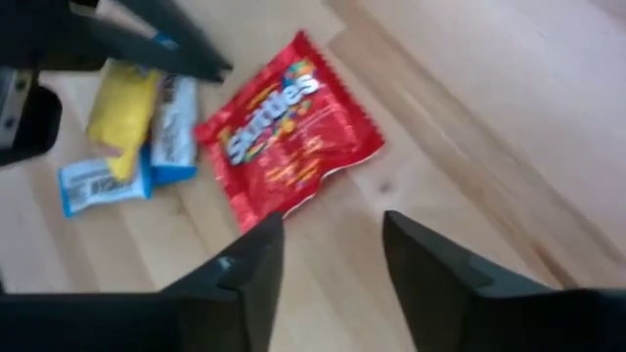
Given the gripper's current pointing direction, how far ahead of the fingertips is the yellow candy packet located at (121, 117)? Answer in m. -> Approximately 0.071 m.
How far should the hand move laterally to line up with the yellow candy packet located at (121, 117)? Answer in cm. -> Estimate: 11.1 cm left.
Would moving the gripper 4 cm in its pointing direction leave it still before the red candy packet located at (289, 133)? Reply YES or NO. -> YES
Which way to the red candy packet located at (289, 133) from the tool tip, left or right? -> My answer: left.
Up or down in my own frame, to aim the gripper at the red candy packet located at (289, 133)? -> Go up.
